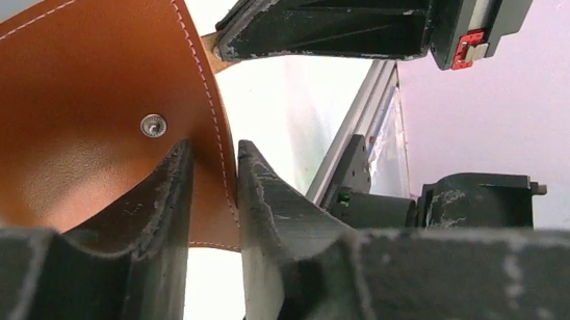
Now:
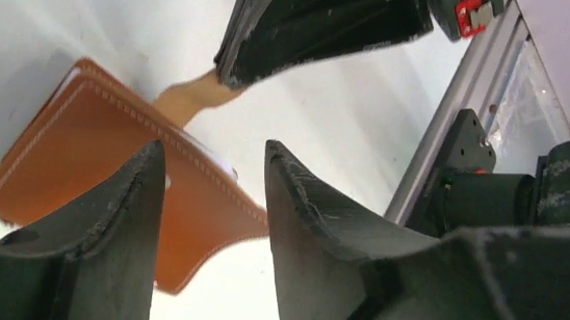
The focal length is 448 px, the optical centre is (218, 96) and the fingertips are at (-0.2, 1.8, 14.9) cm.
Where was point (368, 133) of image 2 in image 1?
[293, 139]
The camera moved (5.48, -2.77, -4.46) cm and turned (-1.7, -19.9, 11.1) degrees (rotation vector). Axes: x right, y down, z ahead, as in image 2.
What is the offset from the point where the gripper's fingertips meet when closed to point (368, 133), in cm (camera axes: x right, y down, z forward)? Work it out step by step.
In image 1: (293, 139)
Lens distortion: small
Without the rotation = (293, 139) rotated by (1.7, 19.9, -11.1) degrees = (476, 97)
Shift in x = 476 - 368 = 108 px
Pixels from centre = 476 - 218 = 258 px
Depth = (focal length · move right - pixels from centre · move ahead) / shift = (448 · 5.48 - 258 · (-4.46)) / 108 = (2455.04 - (-1150.68)) / 108 = 3605.72 / 108 = 33.4 cm
Right of the camera = (x - centre x) · depth / focal length = (368 - 218) · 33.4 / 448 = 11.2 cm
Down from the camera = (y - centre y) · depth / focal length = (133 - 96) · 33.4 / 448 = 2.8 cm
From the fingertips = (right, down, depth) - fingertips = (11.2, 2.8, 33.4) - (-0.2, 1.8, 14.9) = (11.4, 1.0, 18.5) cm
Between the fingers? no
